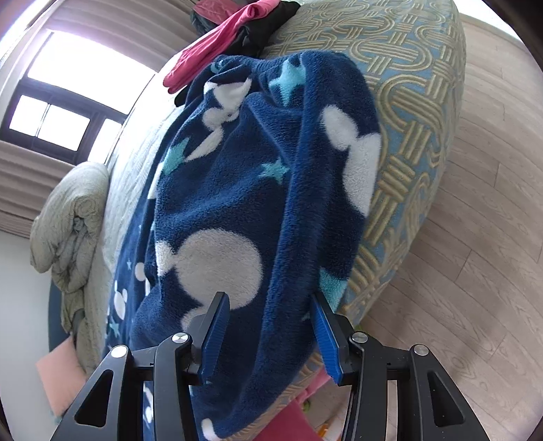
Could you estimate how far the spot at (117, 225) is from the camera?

That's 557 mm.

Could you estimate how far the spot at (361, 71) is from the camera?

That's 160 mm.

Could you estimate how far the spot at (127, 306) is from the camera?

That's 341 mm.

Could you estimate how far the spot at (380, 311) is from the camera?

That's 591 mm.

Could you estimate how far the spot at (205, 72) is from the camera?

That's 280 mm.

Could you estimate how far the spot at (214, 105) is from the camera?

That's 219 mm.

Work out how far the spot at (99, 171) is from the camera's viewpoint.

It's 979 mm away.

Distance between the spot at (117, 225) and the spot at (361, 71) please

710 mm

